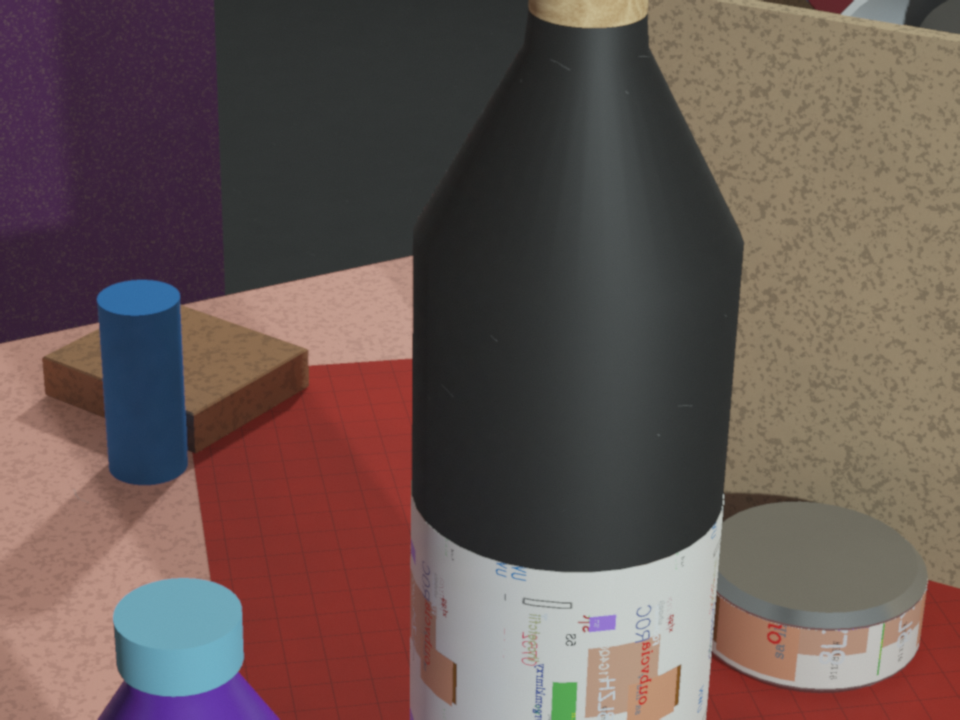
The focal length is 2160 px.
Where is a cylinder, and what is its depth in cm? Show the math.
Location: (143, 381)
Endpoints: (137, 280), (150, 484)
Size in pixels = sqrt((150 - 137)**2 + (484 - 280)**2) = 204 px
Actual size ~ 8.6 cm
Depth = focal length * actual size / size in pixels = 2160 * 8.6 / 204 = 91.1 cm
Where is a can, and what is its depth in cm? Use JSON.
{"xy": [816, 597], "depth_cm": 77.9}
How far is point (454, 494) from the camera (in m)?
0.57
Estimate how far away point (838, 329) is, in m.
0.83
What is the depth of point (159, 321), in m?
0.88
